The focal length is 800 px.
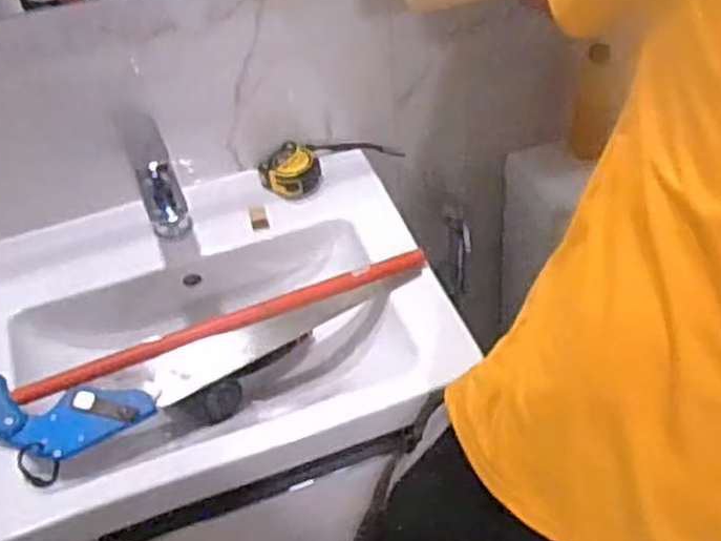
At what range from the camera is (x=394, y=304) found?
0.932 meters

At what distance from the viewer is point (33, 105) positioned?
1.051m

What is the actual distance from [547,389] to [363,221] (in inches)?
17.36

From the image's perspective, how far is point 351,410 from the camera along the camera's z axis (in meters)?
0.845

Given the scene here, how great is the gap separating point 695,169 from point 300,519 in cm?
86.3

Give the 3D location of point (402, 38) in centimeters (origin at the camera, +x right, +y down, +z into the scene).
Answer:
(6.1, -30.4, 109.9)

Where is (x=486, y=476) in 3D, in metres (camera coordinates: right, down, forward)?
(0.119, 0.193, 0.720)

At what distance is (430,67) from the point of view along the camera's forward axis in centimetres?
113.3

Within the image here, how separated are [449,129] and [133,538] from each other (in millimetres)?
703

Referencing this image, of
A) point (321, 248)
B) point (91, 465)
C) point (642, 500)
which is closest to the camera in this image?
point (642, 500)

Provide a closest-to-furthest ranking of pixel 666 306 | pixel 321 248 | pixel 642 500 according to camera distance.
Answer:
1. pixel 666 306
2. pixel 642 500
3. pixel 321 248

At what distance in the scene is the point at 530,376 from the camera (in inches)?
25.77

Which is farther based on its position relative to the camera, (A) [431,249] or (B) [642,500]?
(A) [431,249]

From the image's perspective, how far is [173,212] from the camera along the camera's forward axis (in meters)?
0.988

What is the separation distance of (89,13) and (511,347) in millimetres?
655

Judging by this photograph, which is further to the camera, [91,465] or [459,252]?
[459,252]

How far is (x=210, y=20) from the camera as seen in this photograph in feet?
3.341

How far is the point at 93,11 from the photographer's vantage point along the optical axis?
100.2 cm

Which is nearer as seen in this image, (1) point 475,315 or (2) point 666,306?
(2) point 666,306

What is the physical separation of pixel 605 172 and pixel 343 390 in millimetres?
396

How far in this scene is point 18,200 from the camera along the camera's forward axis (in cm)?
109.5

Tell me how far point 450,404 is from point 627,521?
7.86 inches

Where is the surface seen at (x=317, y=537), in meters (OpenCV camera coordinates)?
(-0.065, 0.415, 1.209)
